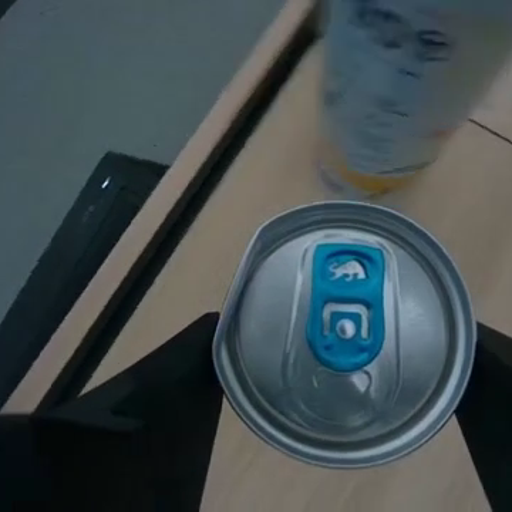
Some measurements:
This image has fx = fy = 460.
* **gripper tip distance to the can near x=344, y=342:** 3 centimeters
